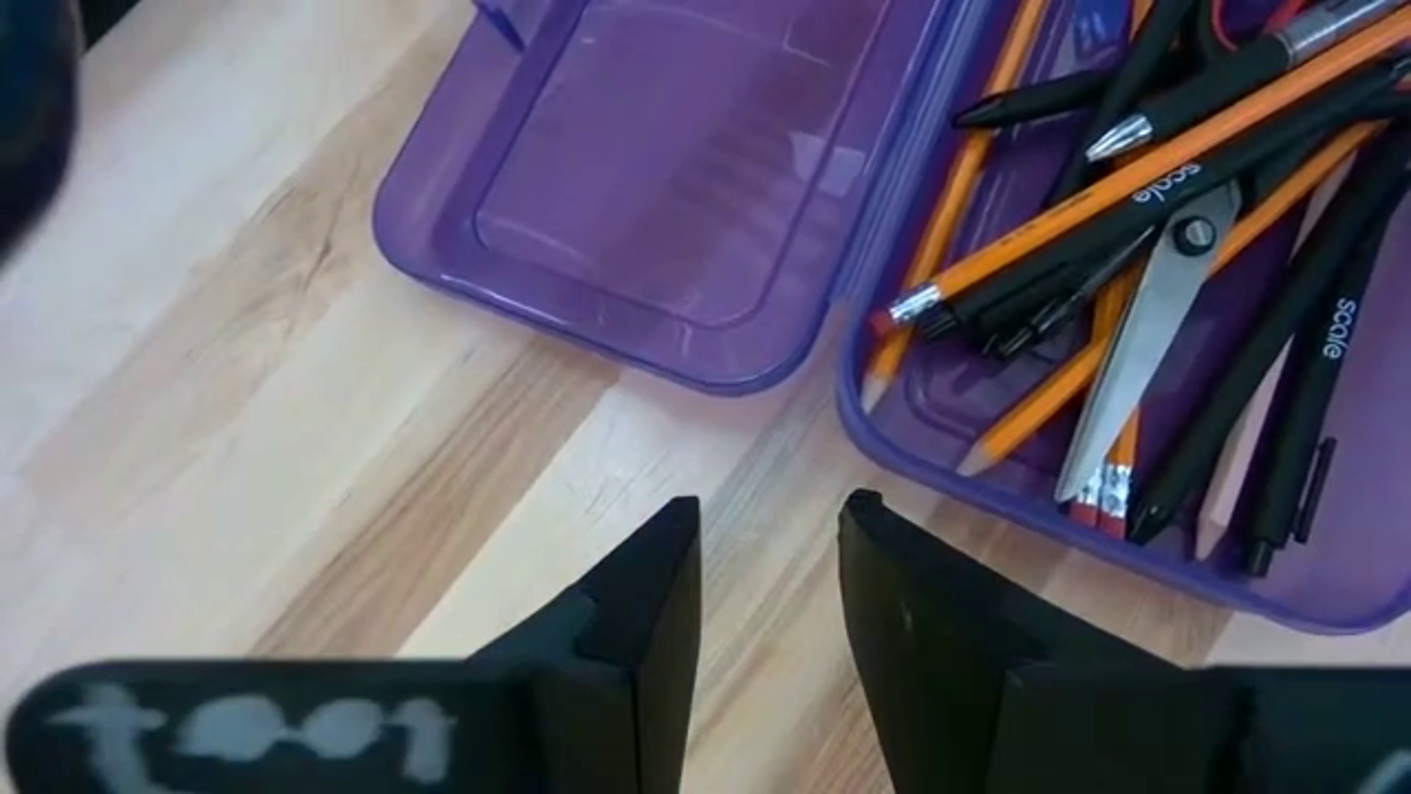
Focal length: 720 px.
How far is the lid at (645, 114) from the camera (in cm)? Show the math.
Physical size ≈ 13.7 cm
Edges: (464, 43), (862, 199)
Size in pixels = √((862 − 464)² + (199 − 43)²) = 427 px
Depth = focal length × physical size ÷ size in pixels = 720 × 13.7 ÷ 427 = 23.1 cm
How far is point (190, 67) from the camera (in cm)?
24.4
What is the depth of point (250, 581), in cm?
20.6
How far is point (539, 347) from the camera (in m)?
0.217
